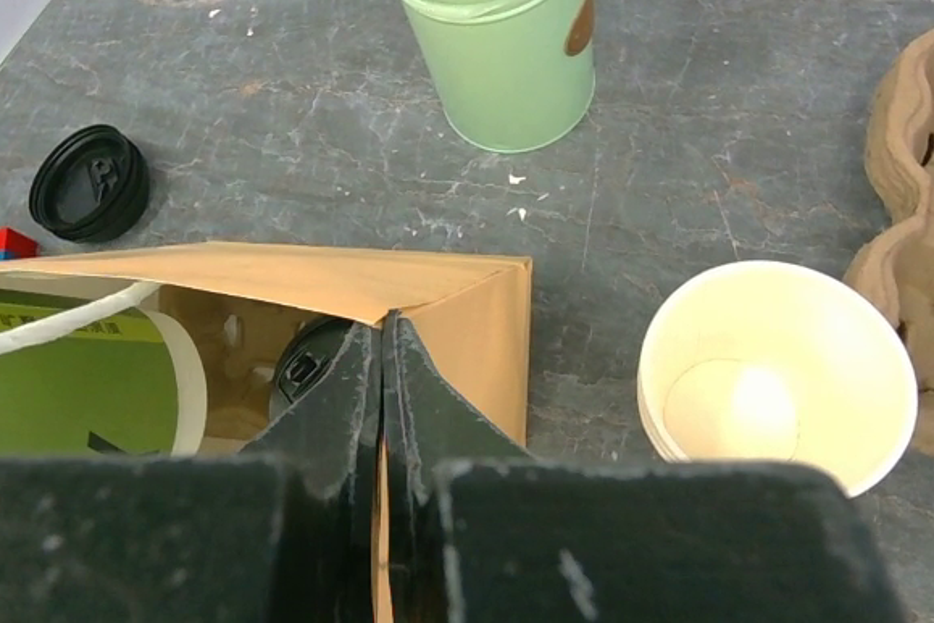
From where the picture was taken, the lid at (89, 191) is about 21.2 inches away.
In reality, the lid at (89, 191) is 3.6 inches wide.
